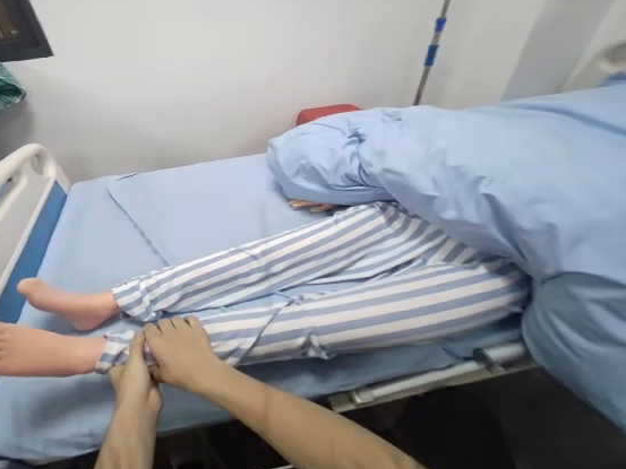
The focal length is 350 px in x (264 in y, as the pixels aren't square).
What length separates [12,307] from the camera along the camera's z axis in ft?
2.064

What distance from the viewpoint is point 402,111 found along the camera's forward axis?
799 mm

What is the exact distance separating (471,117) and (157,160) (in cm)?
128.9

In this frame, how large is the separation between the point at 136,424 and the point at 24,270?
1.706 ft

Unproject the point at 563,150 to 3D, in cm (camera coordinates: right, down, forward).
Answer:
(35.5, -17.3, 60.6)

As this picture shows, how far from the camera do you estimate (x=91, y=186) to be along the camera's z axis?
1.039 meters

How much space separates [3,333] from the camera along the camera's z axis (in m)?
0.408

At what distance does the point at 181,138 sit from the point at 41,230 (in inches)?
42.77

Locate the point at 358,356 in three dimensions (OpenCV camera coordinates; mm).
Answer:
(58, 245, 670)

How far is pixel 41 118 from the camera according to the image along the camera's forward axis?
61.25 inches

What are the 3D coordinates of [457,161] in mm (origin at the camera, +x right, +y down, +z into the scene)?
(233, -168, 650)

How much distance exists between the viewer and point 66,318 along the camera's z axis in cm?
63.1

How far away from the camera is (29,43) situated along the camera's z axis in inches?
37.34

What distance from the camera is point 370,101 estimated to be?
1763mm

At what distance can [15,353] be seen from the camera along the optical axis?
16.57 inches

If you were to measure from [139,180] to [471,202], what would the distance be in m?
0.942
